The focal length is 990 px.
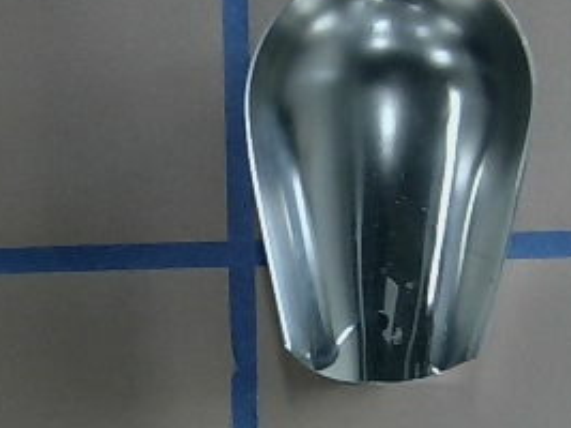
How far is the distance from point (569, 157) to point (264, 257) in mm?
121

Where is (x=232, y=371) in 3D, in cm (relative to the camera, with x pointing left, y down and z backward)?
(2.0, 5.9, -37.1)

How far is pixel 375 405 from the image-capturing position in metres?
0.371

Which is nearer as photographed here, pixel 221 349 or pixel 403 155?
pixel 403 155

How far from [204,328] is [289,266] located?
4.6 cm

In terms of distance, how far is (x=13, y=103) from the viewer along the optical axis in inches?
15.02

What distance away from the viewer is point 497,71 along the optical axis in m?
0.344

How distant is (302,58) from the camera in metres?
0.343

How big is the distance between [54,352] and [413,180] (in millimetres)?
148

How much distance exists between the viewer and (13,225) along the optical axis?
37.5 centimetres

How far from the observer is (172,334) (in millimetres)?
372

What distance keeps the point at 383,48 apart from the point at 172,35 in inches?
3.57

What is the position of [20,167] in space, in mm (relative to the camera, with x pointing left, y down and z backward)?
(103, -18, -378)

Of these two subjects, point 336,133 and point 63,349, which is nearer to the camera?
point 336,133

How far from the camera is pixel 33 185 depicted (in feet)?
1.239

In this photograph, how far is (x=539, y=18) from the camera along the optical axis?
392 millimetres

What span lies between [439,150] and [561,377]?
10.0cm

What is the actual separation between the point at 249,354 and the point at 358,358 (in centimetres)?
4.4

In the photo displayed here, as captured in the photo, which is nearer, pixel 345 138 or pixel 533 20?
pixel 345 138

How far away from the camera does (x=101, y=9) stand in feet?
1.271

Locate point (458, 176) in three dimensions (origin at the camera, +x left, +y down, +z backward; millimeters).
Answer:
(-59, -13, -347)
